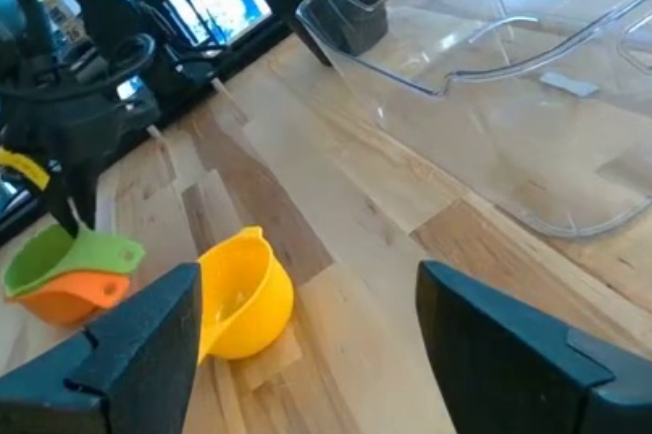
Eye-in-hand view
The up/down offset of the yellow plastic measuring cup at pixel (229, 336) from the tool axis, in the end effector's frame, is 11.8 cm down.
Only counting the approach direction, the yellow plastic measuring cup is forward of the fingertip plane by 14.6 cm.
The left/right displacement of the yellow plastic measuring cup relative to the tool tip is 3.1 cm left.
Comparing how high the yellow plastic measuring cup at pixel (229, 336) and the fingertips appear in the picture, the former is lower.
